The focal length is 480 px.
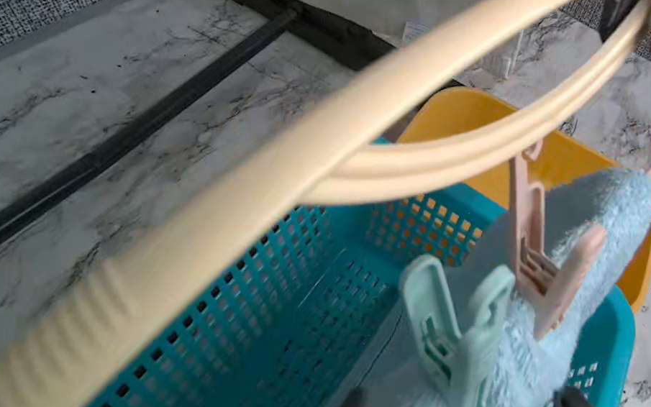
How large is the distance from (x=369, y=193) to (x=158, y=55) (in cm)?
51.2

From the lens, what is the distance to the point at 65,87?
1.724 feet

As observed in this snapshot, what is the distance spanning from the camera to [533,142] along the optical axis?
0.372ft

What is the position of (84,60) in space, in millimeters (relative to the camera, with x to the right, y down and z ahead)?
(-227, -136, 543)

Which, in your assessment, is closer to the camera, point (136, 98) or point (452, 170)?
point (452, 170)

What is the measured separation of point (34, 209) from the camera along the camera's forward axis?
453mm

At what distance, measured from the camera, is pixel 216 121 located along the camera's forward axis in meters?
0.509

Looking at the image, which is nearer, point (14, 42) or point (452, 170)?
point (452, 170)

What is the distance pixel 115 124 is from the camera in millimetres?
504

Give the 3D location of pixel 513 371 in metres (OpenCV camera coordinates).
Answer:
(0.062, 0.052, 0.155)

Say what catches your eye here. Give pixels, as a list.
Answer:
- mint green clothespin (460, 339)
- pink clothespin (543, 263)

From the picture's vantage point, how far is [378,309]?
1.334ft

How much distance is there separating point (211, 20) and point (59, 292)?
30.3 cm

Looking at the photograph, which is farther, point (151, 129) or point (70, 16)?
point (70, 16)

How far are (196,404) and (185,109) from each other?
10.28 inches

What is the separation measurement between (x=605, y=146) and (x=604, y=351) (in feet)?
0.966

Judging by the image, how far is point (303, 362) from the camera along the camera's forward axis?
1.276 feet

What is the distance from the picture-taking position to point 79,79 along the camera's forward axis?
1.737 ft
